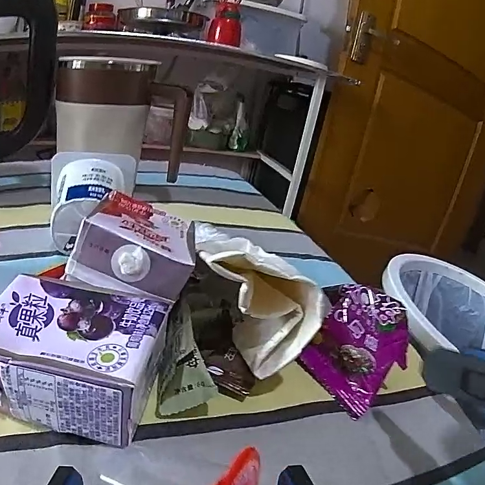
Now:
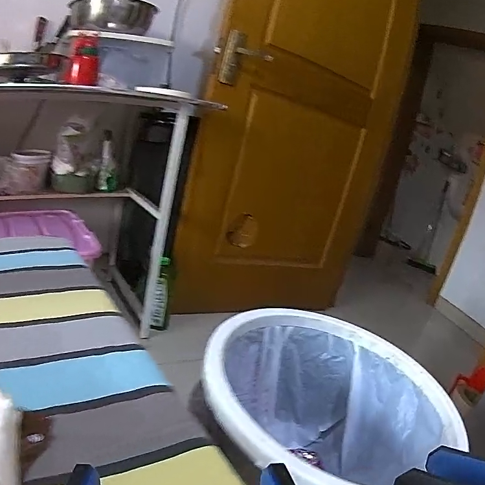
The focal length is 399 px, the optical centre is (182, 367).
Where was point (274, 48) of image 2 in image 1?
[401, 33]
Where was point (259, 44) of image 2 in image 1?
[387, 27]
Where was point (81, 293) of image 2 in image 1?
[268, 213]
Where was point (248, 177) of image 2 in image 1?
[373, 153]
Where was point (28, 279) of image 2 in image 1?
[216, 196]
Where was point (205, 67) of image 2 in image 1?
[333, 44]
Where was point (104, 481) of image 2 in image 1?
hidden
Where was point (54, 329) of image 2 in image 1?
[255, 234]
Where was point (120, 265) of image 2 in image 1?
hidden
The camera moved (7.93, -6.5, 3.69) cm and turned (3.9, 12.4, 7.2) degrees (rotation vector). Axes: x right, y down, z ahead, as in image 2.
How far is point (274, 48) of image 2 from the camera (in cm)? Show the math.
Same point in image 1: (401, 33)
Lens distortion: too large to triangulate
Depth ≈ 89.3 cm
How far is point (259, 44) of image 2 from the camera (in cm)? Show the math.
Same point in image 1: (387, 27)
Lens distortion: too large to triangulate
Depth ≈ 87.3 cm
